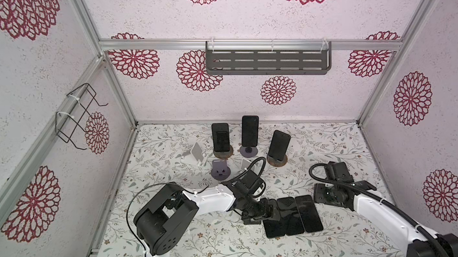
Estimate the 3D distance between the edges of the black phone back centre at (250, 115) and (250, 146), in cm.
14.2
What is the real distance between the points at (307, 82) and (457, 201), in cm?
69.4
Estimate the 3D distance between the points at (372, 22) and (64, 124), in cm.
112.0
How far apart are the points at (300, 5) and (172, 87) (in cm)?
63.0
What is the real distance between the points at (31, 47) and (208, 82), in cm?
62.2
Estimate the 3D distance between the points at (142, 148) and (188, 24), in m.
0.588
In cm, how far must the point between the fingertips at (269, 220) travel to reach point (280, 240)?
7.9
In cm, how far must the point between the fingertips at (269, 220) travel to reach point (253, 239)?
8.8
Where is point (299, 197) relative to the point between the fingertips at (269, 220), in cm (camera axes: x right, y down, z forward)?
13.4, -6.6, 9.4
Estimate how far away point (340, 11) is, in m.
0.871
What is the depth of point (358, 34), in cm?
94.1
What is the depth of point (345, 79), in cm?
110.4
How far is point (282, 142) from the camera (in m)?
0.955
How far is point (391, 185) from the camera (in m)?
1.054
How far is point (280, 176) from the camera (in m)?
1.039
